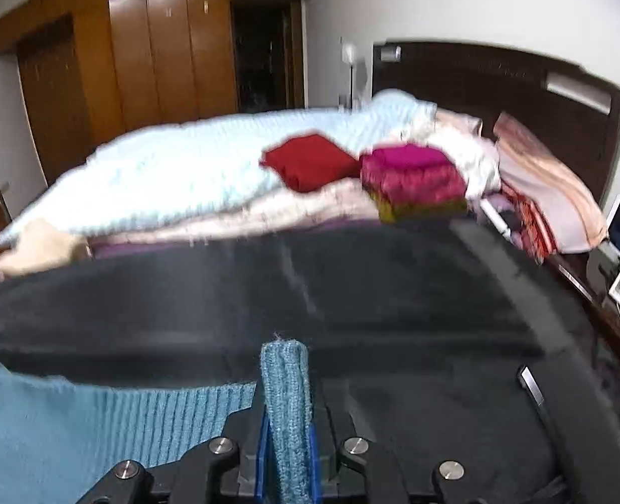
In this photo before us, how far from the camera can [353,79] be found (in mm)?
2247

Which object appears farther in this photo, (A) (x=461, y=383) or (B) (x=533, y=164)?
(B) (x=533, y=164)

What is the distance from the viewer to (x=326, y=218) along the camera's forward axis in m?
0.807

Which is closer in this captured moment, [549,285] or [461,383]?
[461,383]

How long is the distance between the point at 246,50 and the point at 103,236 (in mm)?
3842

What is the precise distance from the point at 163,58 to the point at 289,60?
162.9cm

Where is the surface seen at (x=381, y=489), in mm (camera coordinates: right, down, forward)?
(18, 53, 54)

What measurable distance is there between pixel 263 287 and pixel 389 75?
2.142 m

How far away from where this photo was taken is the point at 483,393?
17.6 cm

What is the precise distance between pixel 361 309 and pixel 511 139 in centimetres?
121.8

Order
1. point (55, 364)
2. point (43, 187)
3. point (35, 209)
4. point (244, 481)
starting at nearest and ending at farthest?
1. point (244, 481)
2. point (55, 364)
3. point (35, 209)
4. point (43, 187)

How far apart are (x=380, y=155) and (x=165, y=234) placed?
627 mm

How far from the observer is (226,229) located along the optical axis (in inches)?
29.25

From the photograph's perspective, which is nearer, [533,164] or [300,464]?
[300,464]

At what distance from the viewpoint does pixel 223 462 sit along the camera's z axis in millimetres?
63

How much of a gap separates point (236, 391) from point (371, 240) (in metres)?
0.225

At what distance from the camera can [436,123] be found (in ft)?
3.858

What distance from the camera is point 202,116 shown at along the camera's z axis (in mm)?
2787

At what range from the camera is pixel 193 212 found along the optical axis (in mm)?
771

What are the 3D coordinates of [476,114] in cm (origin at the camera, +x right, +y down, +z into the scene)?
(81.1, -70.4, 124.5)

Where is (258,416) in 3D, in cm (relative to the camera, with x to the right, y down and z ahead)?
(-1.7, 5.3, 8.8)

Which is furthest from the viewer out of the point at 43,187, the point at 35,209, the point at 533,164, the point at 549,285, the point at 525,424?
the point at 43,187

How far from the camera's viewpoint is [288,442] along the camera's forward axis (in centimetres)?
8.9
